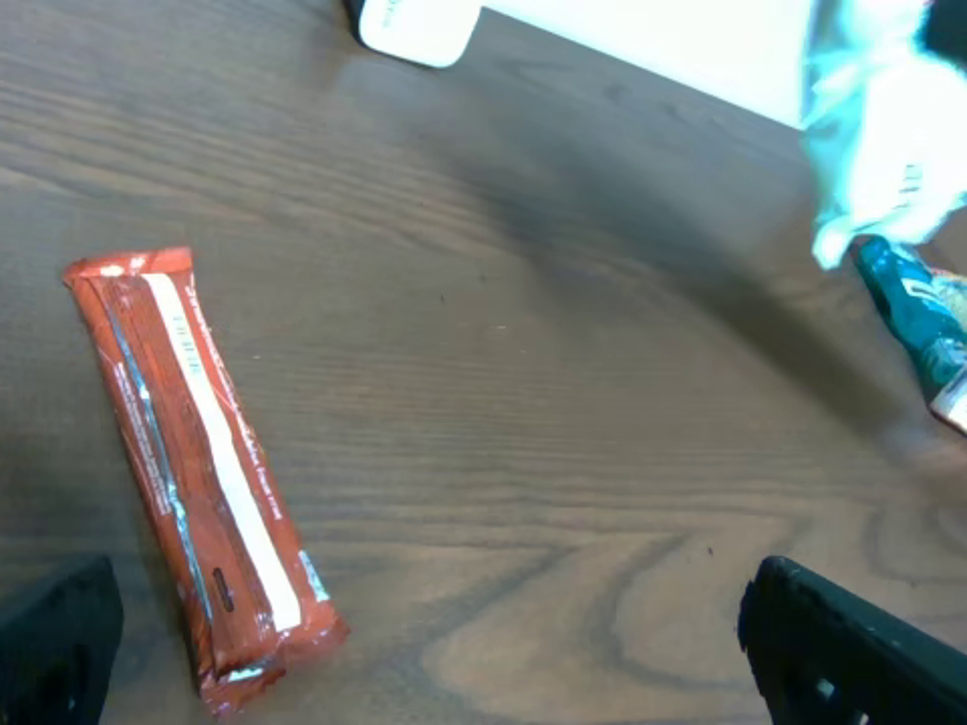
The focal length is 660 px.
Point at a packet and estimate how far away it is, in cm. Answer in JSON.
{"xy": [264, 623], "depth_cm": 21.0}
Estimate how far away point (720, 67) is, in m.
0.767
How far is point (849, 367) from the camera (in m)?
0.551
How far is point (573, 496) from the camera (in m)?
0.326
